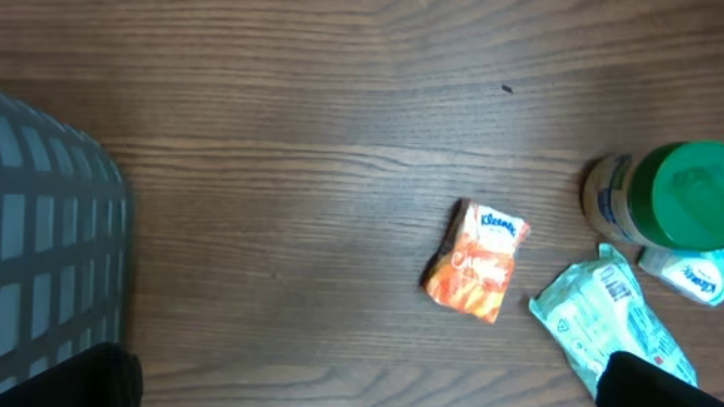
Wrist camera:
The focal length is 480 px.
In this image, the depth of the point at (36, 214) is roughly 21.4 cm.
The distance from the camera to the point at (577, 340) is 33.8 cm.
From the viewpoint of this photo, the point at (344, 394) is 35.6 cm away.
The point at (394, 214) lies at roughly 35.5 cm from the camera.
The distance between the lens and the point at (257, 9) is 35.1 cm.
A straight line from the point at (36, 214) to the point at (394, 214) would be 22.0 cm long.
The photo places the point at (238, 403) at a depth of 35.4 cm.
